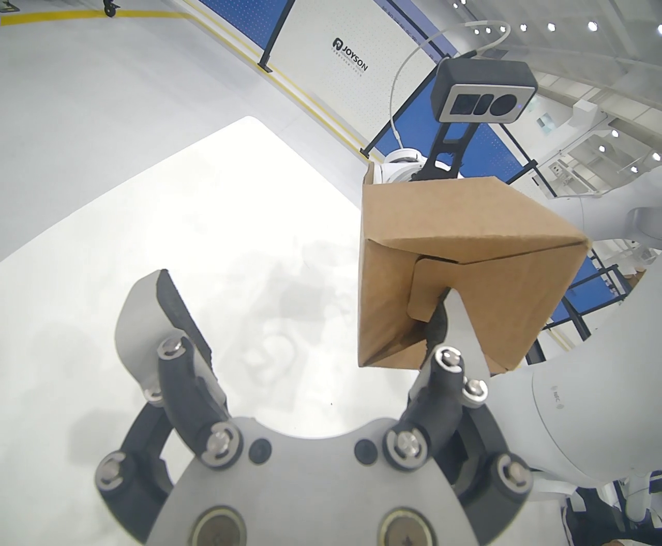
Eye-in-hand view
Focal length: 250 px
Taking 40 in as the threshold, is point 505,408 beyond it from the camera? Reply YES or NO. NO
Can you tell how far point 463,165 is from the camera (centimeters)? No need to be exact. I'd estimate 268 cm.
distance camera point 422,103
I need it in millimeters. It's 2449 mm away.
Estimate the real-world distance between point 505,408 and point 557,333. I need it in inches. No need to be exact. My estimate is 174 in.
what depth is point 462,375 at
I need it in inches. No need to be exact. The depth is 3 in.
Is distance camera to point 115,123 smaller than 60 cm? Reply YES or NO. NO
